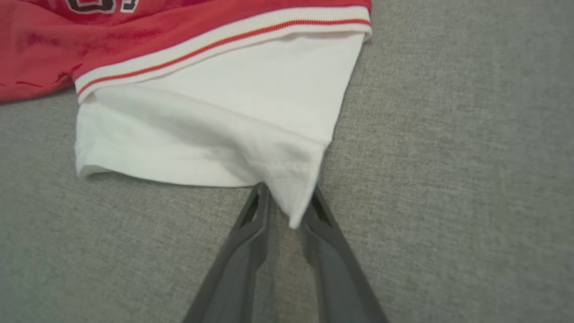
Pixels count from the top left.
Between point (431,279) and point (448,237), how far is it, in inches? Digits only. 0.6
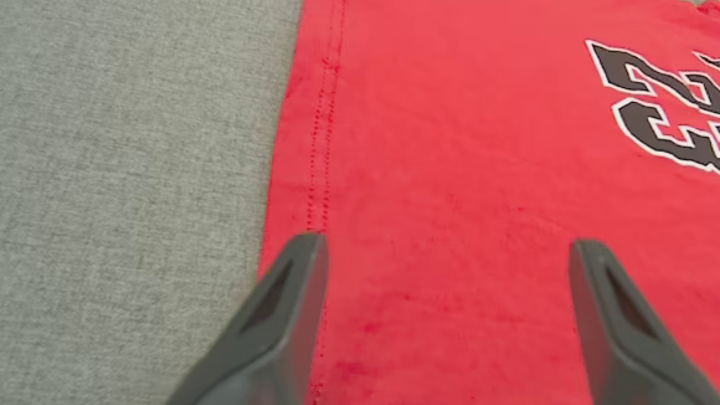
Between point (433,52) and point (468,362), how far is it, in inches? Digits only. 5.6
